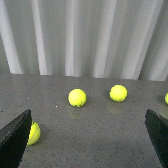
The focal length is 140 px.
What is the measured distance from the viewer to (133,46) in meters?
0.677

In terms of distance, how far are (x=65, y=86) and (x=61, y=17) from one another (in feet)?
1.011

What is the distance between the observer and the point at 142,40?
0.654 m

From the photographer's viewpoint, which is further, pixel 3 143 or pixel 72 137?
pixel 72 137

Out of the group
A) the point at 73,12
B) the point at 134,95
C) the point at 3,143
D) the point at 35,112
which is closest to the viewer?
the point at 3,143

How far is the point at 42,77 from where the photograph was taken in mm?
712

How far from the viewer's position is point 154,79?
0.778 metres

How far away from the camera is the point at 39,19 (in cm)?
58.1

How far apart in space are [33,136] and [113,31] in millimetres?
537

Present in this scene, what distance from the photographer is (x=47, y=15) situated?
0.587m

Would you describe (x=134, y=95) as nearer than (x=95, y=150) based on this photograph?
No

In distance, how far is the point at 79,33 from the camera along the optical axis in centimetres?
63.3

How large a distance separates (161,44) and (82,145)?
1.949 feet

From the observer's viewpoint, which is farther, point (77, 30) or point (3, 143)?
point (77, 30)

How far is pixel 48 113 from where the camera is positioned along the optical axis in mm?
490

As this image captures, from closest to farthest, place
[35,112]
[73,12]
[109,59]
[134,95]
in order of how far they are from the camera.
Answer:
[35,112] < [73,12] < [134,95] < [109,59]

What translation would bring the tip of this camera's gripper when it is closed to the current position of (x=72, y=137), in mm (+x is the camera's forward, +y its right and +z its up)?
(309, -36, -137)

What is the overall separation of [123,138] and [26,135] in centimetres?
39.8

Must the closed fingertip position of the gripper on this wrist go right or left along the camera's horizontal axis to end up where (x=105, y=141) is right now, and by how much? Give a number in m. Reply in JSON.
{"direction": "right", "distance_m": 0.062}

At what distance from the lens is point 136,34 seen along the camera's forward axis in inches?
25.54

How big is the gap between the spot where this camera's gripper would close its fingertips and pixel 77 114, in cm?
40.6

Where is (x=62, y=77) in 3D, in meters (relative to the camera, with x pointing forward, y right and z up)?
(0.731, -0.112, 0.036)

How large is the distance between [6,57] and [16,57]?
0.198 ft

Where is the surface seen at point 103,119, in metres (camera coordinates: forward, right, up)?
(0.489, 0.068, -0.125)

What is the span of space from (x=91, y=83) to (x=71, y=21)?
299 mm

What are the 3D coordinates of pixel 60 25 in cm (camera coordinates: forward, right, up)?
(62.1, -10.8, 26.2)

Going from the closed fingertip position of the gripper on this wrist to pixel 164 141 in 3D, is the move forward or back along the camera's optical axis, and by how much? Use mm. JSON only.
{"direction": "back", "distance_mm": 18}
